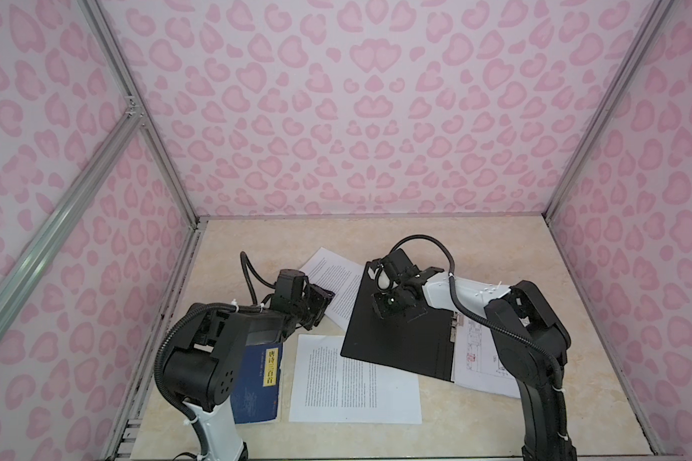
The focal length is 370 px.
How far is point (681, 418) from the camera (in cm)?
78.9
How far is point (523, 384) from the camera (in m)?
0.585
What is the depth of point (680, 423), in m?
0.792
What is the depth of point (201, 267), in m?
1.130
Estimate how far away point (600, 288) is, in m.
1.038
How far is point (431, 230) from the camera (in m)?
1.196
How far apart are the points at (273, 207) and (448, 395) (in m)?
0.779
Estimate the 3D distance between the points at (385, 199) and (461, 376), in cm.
59.2
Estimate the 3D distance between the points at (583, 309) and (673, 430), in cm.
32.4
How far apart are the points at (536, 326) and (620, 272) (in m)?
0.568
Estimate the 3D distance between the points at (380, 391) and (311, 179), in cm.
64.9
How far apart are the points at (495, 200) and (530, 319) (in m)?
0.703
